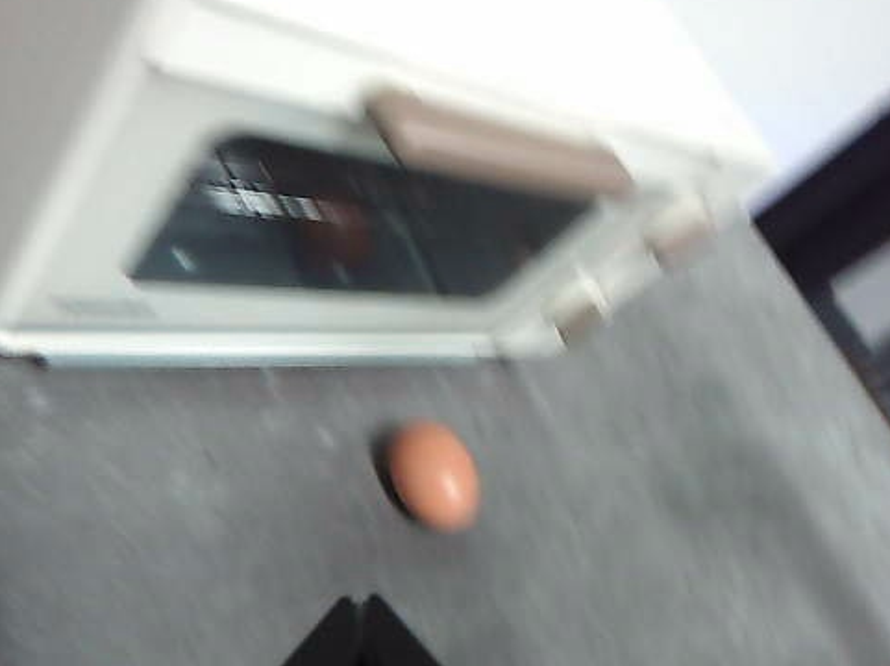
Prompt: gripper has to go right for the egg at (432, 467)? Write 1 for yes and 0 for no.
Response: 1

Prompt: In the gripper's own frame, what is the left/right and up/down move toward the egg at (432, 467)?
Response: Go 3.5 centimetres right and 10.6 centimetres down.

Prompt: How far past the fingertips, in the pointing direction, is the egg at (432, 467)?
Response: Around 29.4 centimetres forward.

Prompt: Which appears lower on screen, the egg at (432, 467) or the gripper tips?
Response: In the photo, the gripper tips appear lower than the egg at (432, 467).

